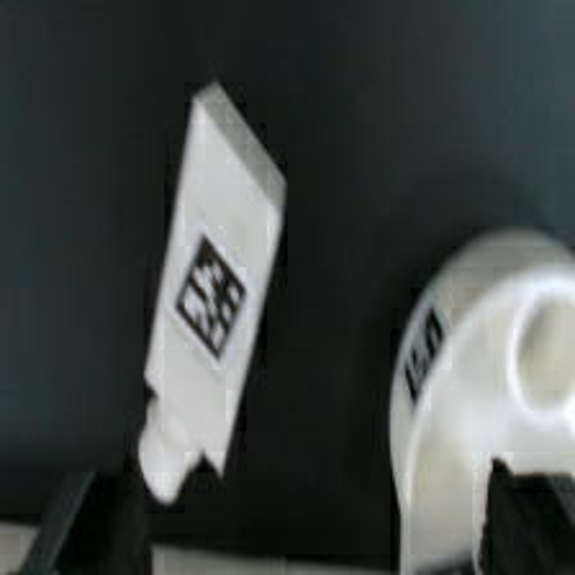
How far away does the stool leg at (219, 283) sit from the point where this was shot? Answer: 14.7 centimetres
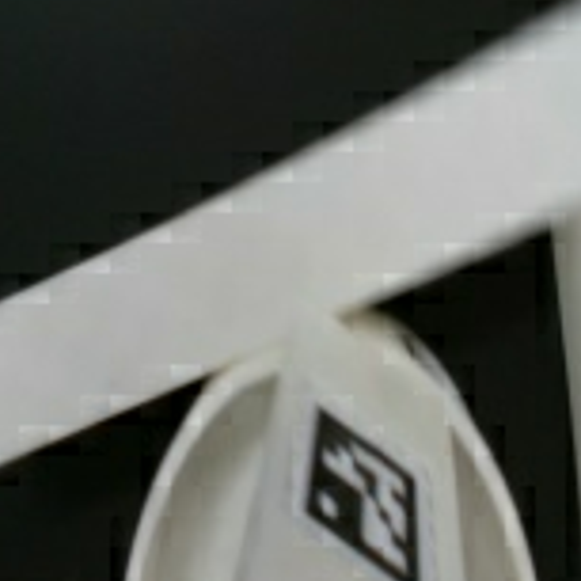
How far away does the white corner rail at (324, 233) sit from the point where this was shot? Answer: 13.2 centimetres
